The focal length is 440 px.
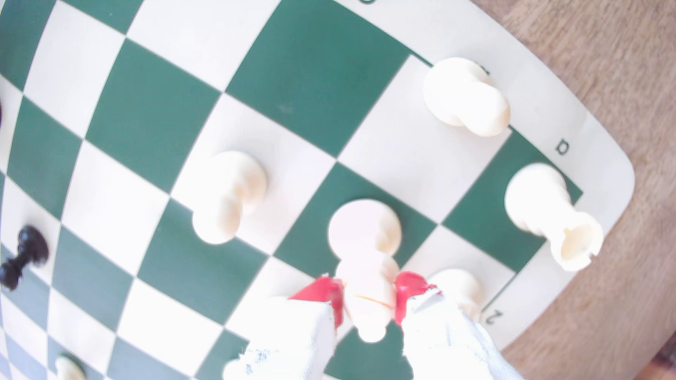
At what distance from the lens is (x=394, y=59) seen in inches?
4.35

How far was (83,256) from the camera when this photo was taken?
131 mm

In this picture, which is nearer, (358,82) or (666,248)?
(358,82)

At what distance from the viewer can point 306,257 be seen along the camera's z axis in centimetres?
13.3

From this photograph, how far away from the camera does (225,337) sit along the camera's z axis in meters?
0.15

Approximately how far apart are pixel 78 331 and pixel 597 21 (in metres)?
0.24

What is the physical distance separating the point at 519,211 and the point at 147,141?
0.11 m

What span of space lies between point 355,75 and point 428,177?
0.04 meters

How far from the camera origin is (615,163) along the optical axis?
0.12 m

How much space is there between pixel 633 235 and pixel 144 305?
0.628 feet

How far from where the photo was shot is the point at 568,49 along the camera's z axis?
0.362 ft

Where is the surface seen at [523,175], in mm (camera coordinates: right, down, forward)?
(50, -7, 123)

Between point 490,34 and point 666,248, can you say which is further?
point 666,248

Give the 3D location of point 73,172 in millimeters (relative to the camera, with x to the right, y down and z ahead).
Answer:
(-96, -9, 118)

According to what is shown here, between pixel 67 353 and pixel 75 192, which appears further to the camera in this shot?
pixel 67 353

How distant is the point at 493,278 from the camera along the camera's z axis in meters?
0.14

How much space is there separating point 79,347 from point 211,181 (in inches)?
5.01

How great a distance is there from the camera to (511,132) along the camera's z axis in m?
0.12

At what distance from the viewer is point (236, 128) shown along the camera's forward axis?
11.6 cm

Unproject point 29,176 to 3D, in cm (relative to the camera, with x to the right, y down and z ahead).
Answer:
(-12.3, -0.9, 11.7)

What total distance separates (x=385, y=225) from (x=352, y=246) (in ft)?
0.04
